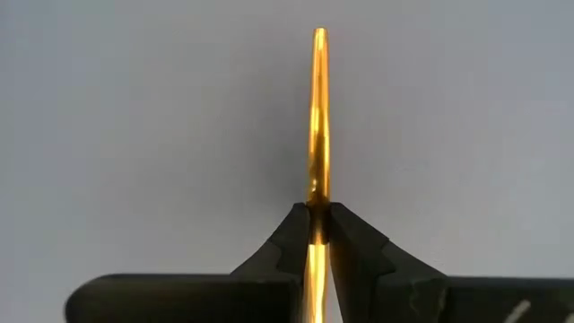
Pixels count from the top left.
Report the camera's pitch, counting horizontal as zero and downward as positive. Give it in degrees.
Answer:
76 degrees.
